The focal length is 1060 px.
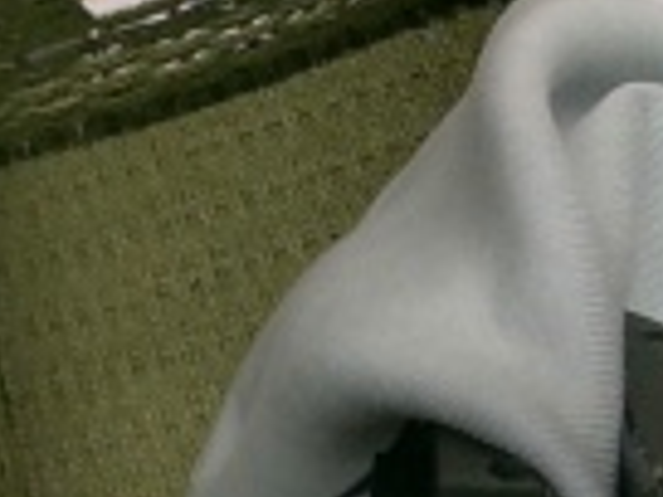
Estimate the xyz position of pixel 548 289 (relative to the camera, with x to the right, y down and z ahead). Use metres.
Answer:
(0.019, 0.004, 0.092)

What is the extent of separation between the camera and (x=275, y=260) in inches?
17.15

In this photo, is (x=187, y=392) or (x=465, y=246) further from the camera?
(x=187, y=392)

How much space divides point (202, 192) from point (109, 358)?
78mm

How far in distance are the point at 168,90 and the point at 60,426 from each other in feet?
0.471

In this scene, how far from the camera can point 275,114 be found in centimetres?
45.1

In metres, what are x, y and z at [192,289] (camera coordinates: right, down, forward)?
(-0.056, 0.018, 0.439)

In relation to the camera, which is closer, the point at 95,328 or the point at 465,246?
the point at 465,246

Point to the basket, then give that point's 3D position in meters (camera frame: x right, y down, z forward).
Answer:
[65, 265], at (-0.109, 0.008, 0.452)

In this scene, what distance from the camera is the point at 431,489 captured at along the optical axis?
85 mm

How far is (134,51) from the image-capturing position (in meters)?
0.423

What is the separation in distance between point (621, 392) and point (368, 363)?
0.074ft

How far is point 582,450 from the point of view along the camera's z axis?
8.4 cm

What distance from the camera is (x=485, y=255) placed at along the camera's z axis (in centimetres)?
10.0

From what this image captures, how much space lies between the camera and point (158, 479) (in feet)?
1.386

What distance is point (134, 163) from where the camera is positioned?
45.7 cm
